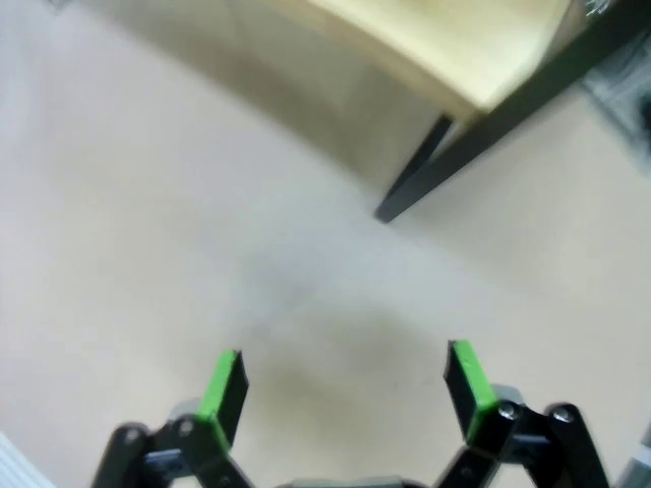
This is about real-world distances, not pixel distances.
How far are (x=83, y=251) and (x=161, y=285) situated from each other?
7.6 cm

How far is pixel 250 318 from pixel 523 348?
0.703ft

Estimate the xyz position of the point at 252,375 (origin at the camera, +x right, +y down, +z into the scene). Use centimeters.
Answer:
(-5.3, 8.9, 24.7)

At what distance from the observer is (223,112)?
0.853 ft

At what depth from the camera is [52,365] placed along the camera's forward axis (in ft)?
0.781

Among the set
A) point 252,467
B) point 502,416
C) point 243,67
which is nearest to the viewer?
point 502,416

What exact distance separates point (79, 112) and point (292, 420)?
0.312 m

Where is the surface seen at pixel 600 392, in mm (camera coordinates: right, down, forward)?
(261, 135, 257)

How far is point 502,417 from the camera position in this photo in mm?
86

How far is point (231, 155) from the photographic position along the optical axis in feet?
0.845

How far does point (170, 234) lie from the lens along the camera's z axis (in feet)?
0.824

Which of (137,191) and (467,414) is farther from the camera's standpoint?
(137,191)

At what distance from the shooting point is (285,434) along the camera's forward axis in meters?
0.245

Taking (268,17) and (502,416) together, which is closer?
(502,416)

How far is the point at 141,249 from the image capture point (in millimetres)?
249

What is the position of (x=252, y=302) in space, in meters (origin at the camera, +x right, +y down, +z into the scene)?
(-0.052, 0.036, 0.251)

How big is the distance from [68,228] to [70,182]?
0.127 feet

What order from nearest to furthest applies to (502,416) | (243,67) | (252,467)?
1. (502,416)
2. (252,467)
3. (243,67)

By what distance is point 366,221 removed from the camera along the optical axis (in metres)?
0.259

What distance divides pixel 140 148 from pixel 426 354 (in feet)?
0.884

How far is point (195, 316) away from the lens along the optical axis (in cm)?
24.8

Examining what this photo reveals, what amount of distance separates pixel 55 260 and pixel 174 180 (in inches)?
5.01

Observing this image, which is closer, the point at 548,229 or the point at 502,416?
the point at 502,416
